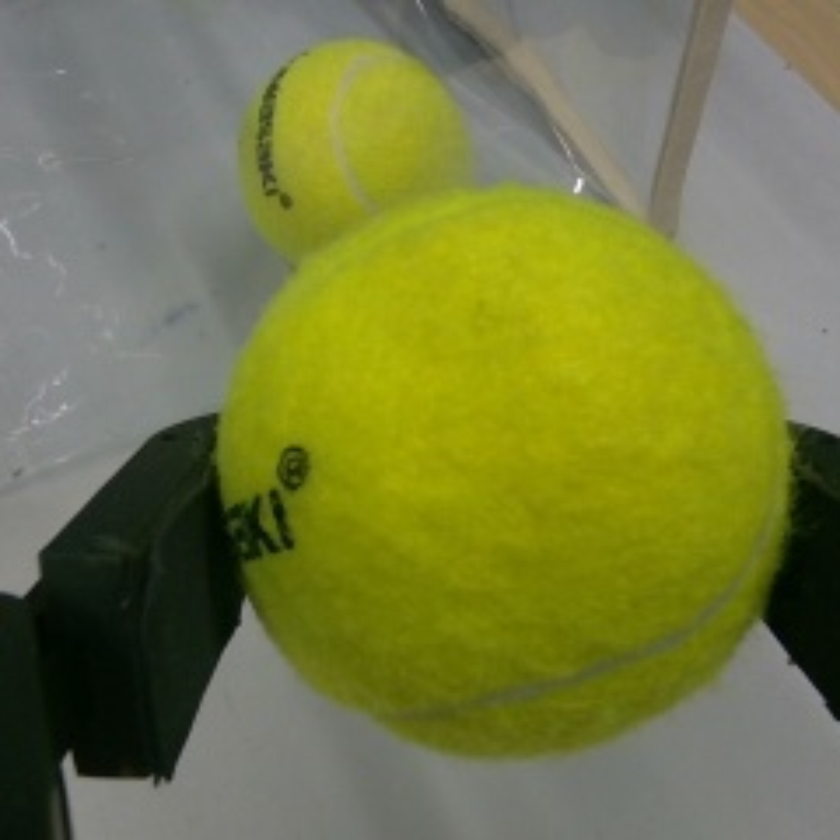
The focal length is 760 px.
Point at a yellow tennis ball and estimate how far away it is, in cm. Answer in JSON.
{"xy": [502, 449], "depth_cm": 6.6}
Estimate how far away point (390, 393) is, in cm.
6.9
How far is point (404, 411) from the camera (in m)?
0.068
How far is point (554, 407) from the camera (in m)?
0.066
